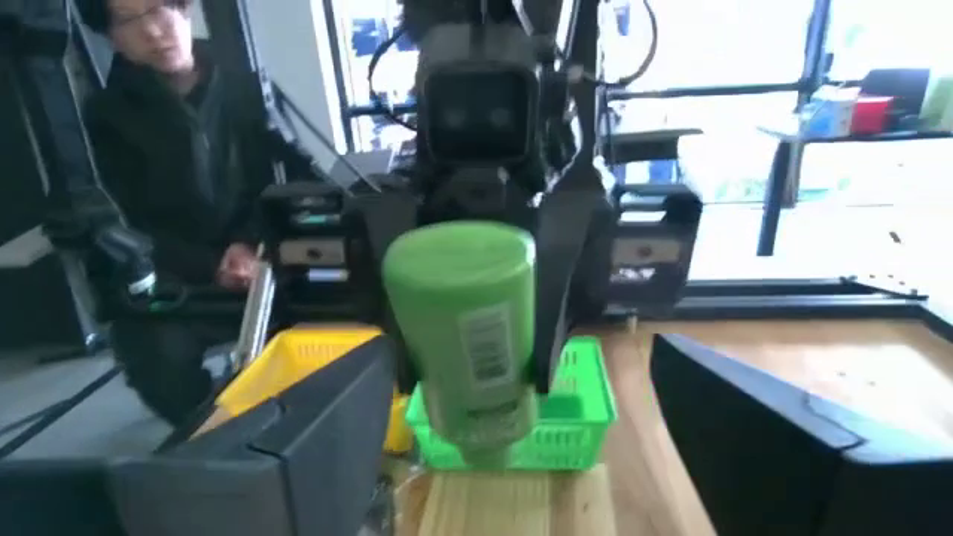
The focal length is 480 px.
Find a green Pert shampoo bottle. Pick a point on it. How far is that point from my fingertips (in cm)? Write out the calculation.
Where the fingertips would meet: at (532, 348), depth ~ 10.9 cm
Green Pert shampoo bottle: at (462, 262), depth ~ 11.6 cm
Ahead = object depth - fingertip depth = 11.6 - 10.9 = 0.7 cm
Right of the fingertips ~ -1.6 cm
Down from the fingertips ~ -1.9 cm
Total distance = sqrt(ahead**2 + right**2 + down**2) = sqrt(0.7**2 + (-1.6)**2 + (-1.9)**2) = 2.6 cm
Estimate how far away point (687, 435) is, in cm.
9.0
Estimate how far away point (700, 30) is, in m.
2.989
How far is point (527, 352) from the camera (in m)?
0.131
